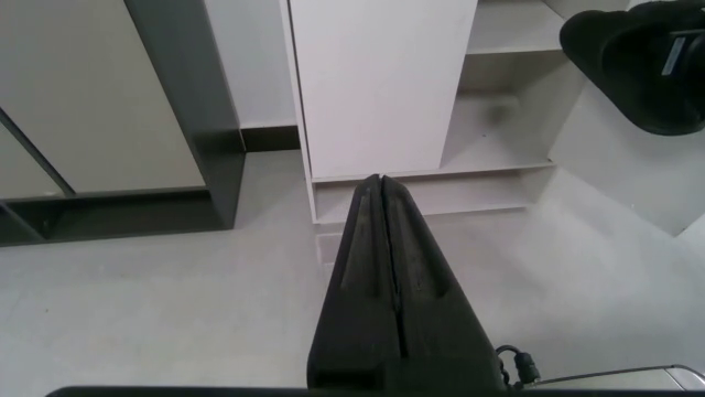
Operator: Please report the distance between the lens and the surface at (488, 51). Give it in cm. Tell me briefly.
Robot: About 54.4 centimeters from the camera.
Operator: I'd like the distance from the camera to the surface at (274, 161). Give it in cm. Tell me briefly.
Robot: The depth is 84.6 centimeters.
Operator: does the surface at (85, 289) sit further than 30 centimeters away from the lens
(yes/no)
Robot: Yes
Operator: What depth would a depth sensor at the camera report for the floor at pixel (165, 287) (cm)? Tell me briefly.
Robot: 63.3 centimeters, roughly.
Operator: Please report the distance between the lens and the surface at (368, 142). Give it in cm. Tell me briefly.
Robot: About 57.7 centimeters.
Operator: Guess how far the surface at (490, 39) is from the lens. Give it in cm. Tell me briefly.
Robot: 56.1 centimeters from the camera.
